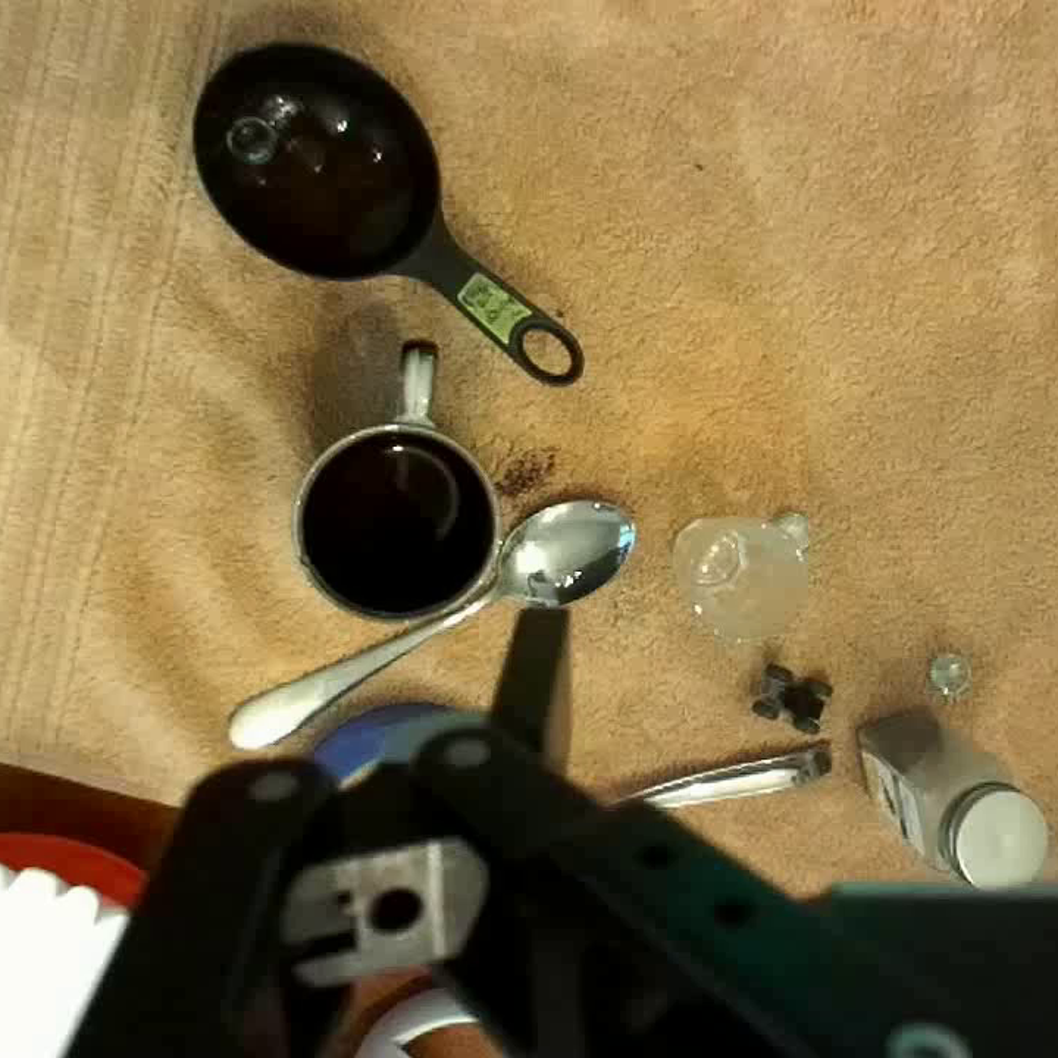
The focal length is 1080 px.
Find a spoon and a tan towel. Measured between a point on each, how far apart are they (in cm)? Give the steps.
Spoon: at (567, 545), depth ≈ 46.5 cm
Tan towel: at (895, 229), depth ≈ 49.0 cm
Offset across the image ≈ 20.5 cm
Depth offset = 49.0 - 46.5 = 2.5 cm
Straight-line distance = sqrt(offset across the image^2 + depth offset^2) = sqrt(20.5^2 + 2.5^2) = 20.7 cm
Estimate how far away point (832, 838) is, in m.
0.538
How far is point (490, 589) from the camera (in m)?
0.480
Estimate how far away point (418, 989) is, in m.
0.512
